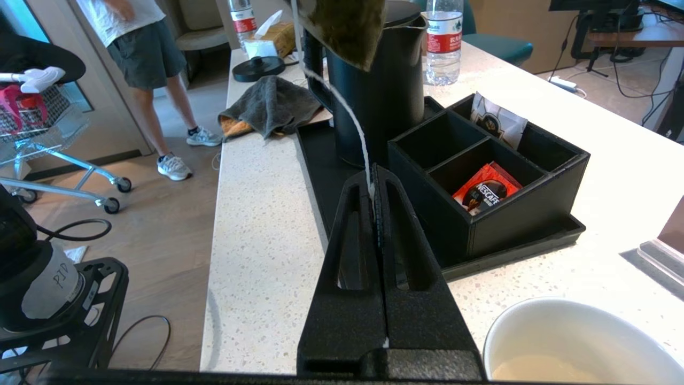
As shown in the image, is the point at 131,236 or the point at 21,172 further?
the point at 21,172

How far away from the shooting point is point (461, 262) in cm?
33.0

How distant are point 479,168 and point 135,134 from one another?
2.719 metres

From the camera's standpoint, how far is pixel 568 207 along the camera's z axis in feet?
1.088

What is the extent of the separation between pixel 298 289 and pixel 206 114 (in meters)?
3.024

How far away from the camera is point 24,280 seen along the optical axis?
14.54 inches

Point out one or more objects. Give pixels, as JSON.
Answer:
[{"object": "tea bag", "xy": [344, 27]}]

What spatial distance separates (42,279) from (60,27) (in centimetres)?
239.9

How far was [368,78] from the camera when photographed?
416 millimetres

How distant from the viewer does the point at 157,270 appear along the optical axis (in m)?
1.654

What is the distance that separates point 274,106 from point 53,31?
2.293 m

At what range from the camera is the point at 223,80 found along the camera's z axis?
364.6 cm

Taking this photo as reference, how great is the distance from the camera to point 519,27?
8.112ft

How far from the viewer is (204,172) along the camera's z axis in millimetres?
2310

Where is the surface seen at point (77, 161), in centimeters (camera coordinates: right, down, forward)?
(-175.1, -21.4, 226.2)

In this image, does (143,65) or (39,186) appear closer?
(143,65)

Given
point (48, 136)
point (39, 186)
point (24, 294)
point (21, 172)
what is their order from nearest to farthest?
point (24, 294) < point (48, 136) < point (39, 186) < point (21, 172)

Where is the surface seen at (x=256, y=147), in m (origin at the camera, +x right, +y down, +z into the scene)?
(-0.153, -0.082, 0.610)
